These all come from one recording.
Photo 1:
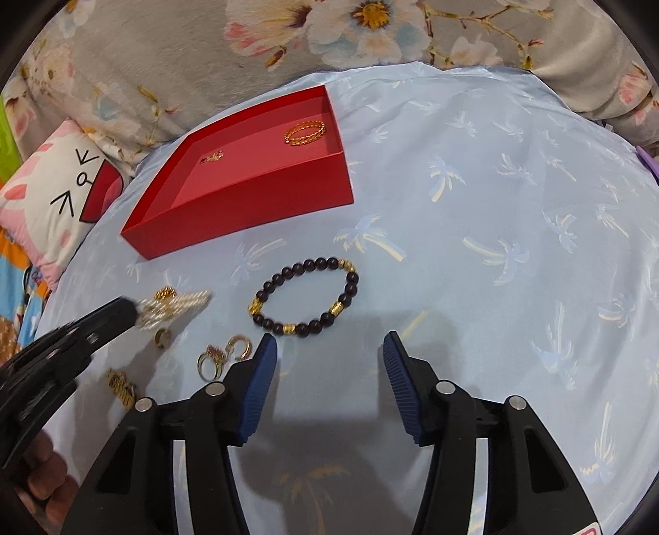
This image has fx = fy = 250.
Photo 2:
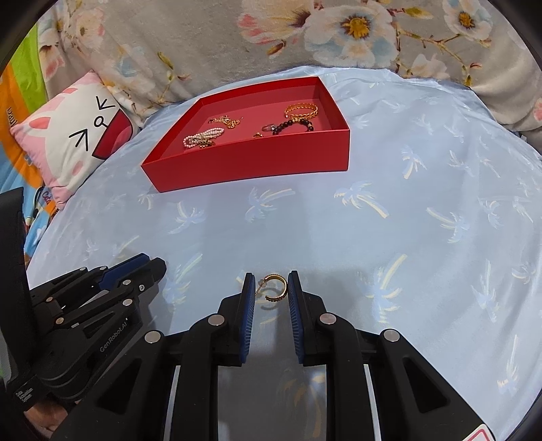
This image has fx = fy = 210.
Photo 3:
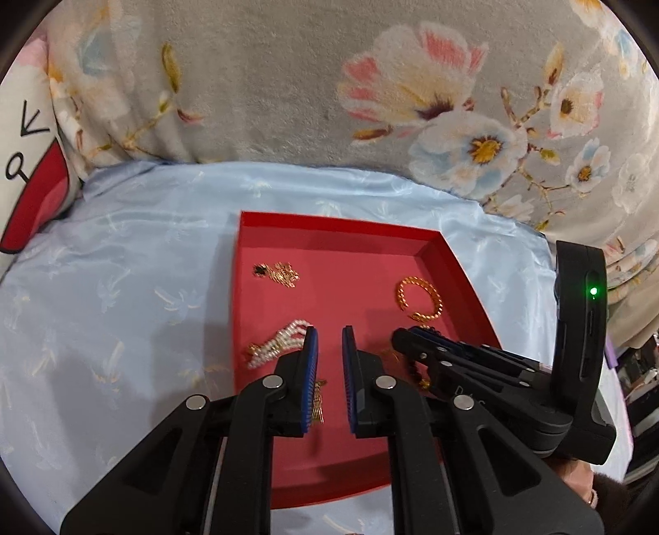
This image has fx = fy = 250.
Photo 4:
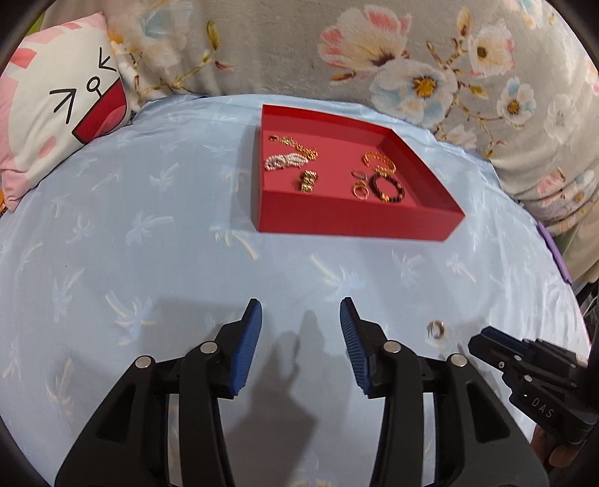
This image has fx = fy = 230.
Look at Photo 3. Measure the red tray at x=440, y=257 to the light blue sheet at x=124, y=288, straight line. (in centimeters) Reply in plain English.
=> Roughly 35.7 cm.
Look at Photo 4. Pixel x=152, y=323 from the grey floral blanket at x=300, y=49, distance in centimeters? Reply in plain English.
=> ~50.7 cm
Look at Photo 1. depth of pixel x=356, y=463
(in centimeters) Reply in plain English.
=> Approximately 10.1 cm.
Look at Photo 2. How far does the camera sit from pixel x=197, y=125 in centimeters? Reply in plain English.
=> Close to 34.7 cm.
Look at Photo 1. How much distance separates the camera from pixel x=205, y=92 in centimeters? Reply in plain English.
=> Roughly 38.2 cm from the viewpoint.
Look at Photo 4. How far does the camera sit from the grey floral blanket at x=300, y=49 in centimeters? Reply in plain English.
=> Close to 34.4 cm.
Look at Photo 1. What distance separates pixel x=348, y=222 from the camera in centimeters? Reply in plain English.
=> 19.5 cm, roughly.
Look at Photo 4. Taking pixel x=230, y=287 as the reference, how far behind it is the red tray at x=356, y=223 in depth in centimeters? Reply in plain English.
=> Roughly 4.8 cm farther from the camera.
